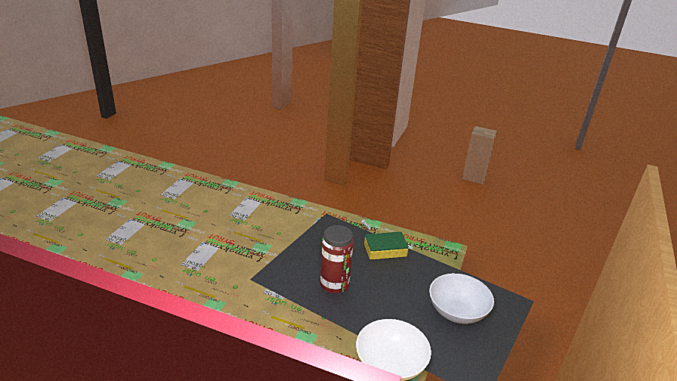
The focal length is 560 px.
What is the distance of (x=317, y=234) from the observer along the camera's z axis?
146.1 cm

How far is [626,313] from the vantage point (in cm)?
105.2

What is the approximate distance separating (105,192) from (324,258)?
0.72m

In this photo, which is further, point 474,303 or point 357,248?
point 357,248

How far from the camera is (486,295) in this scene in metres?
1.26

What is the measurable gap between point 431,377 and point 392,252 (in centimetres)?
67.5

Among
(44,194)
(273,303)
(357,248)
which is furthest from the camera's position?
(44,194)

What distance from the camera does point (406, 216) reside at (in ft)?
8.53

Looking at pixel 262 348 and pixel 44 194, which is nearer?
pixel 262 348

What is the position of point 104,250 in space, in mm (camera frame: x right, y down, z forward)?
(-571, 147, 1359)

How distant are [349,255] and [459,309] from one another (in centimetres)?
28.1

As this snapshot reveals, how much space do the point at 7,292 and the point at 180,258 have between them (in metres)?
0.77

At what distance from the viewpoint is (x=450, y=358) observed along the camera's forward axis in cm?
114.6

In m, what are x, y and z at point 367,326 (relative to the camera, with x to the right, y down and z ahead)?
(0.060, 0.281, 1.149)

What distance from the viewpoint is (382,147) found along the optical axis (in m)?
2.88

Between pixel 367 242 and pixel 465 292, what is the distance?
0.27 m

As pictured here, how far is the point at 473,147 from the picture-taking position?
2.79 meters

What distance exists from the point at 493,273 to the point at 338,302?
1226mm

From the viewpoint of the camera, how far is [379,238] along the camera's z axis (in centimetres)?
141.1

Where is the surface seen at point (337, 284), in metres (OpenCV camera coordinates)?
(-0.003, 0.213, 1.260)

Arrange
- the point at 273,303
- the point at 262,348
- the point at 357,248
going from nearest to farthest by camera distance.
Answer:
the point at 262,348
the point at 273,303
the point at 357,248

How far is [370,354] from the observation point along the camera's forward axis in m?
1.14
